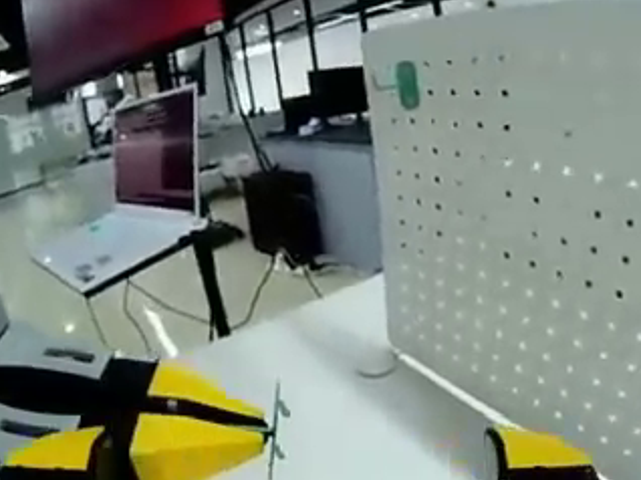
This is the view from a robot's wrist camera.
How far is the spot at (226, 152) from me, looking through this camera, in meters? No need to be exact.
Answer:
Roughly 4.98 m.
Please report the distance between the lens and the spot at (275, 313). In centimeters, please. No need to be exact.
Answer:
Around 221 cm.
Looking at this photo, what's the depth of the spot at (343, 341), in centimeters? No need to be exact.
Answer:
I'd say 55 cm.
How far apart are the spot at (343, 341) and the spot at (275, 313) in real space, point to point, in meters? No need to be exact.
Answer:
Looks like 1.70 m.
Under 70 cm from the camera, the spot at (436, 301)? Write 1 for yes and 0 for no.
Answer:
1
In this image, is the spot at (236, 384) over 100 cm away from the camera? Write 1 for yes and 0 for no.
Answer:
0
